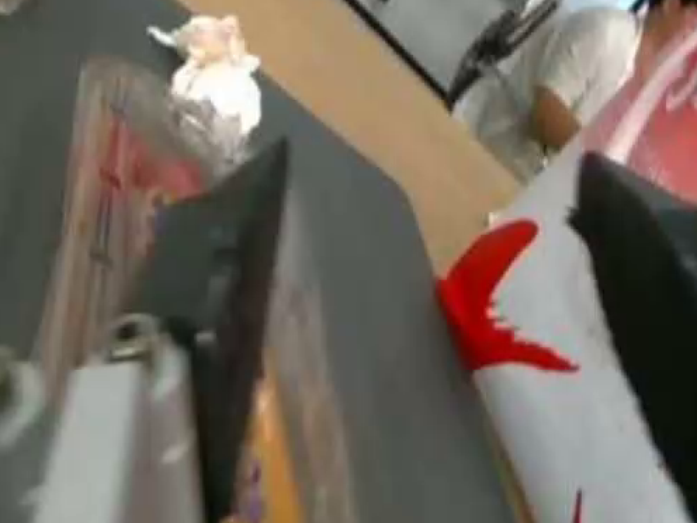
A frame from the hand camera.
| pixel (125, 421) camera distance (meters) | 0.071 |
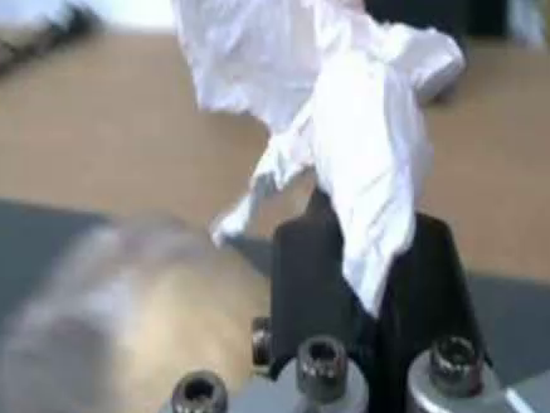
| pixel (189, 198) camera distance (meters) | 0.389 |
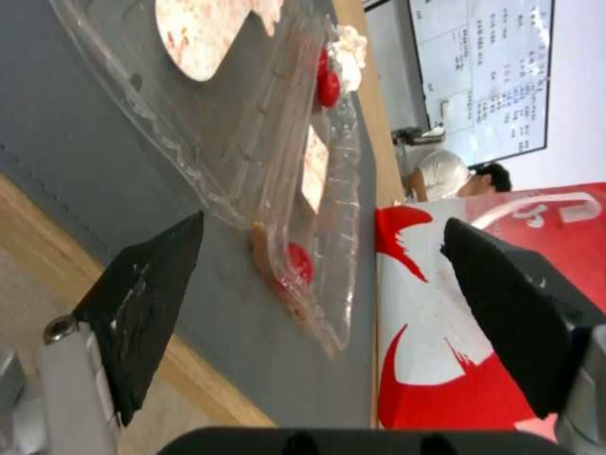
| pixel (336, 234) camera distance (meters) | 0.249 |
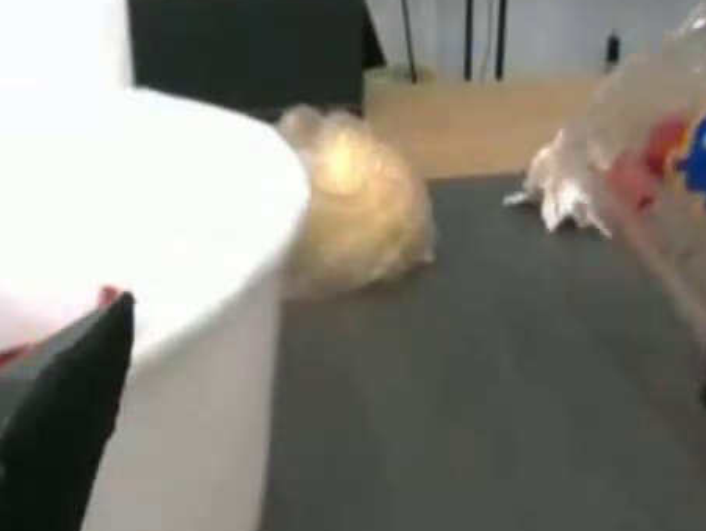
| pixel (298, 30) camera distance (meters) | 0.666 |
